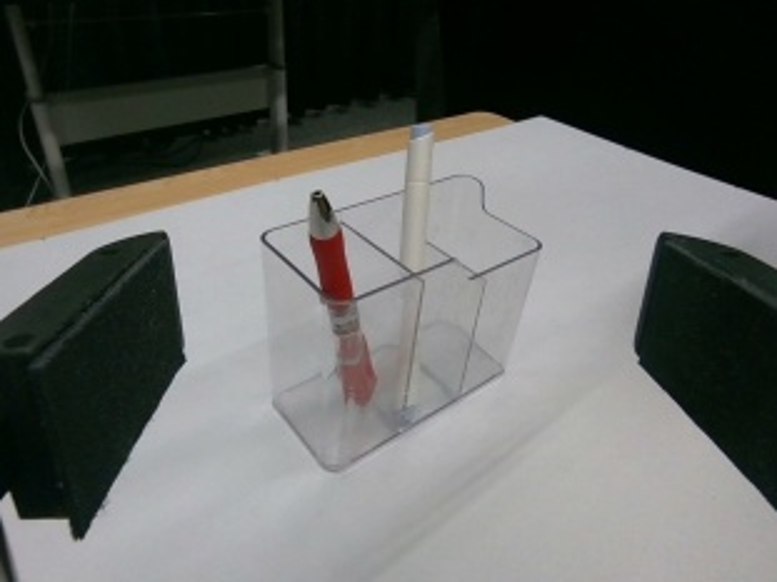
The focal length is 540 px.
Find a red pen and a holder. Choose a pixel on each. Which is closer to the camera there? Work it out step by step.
Red pen: at (323, 226), depth ≈ 18.0 cm
Holder: at (438, 313), depth ≈ 24.1 cm
Comparison: 18.0 < 24.1
Closer: red pen
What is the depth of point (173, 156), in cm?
220.6
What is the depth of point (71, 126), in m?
1.622
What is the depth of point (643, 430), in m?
0.291
